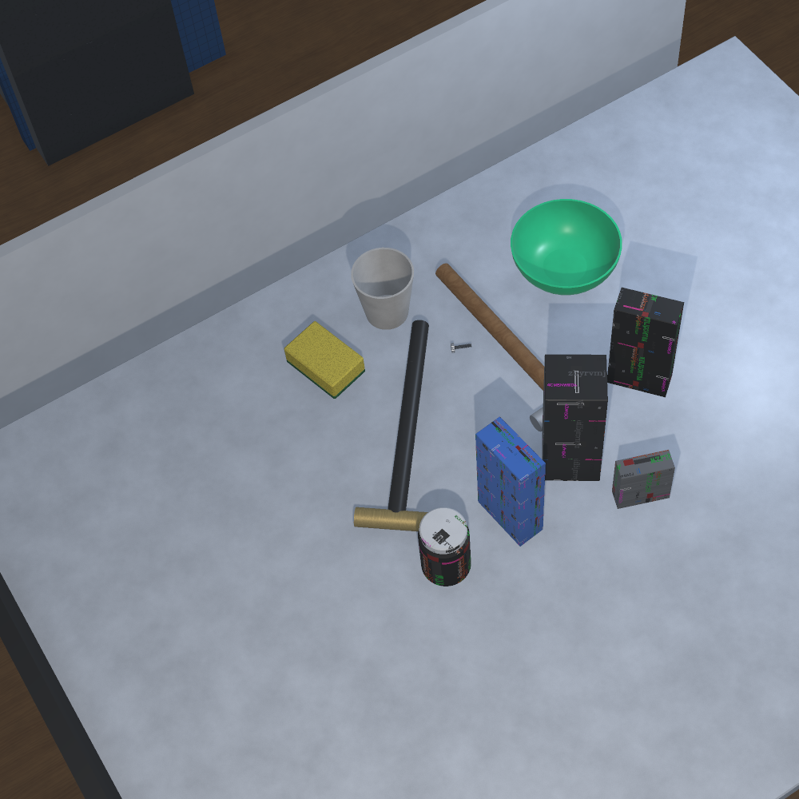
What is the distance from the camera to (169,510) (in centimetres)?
213.2

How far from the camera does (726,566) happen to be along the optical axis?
2.038 metres

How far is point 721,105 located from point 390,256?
2.043ft

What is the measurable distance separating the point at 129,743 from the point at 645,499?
2.457 ft

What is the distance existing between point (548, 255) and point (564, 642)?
0.617 meters

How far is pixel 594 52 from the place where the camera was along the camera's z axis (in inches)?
101.95

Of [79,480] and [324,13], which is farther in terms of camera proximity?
[324,13]

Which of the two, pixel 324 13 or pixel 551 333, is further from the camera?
pixel 324 13

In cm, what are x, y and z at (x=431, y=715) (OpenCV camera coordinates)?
(4.1, 39.9, 195.6)

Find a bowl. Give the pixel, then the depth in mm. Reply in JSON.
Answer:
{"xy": [566, 246], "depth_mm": 2319}

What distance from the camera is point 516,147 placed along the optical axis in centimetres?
267.0

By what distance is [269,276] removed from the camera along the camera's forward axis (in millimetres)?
2551

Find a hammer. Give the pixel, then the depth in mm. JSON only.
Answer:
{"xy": [403, 446], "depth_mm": 2133}

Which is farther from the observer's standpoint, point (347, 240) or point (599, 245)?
point (347, 240)

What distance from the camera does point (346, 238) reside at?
8.500 feet

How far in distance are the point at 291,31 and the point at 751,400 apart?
71.76 inches

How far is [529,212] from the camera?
90.02 inches

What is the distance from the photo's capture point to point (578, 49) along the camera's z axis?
2.561 metres

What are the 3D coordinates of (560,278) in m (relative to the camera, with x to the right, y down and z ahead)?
(0.238, -0.179, 2.290)
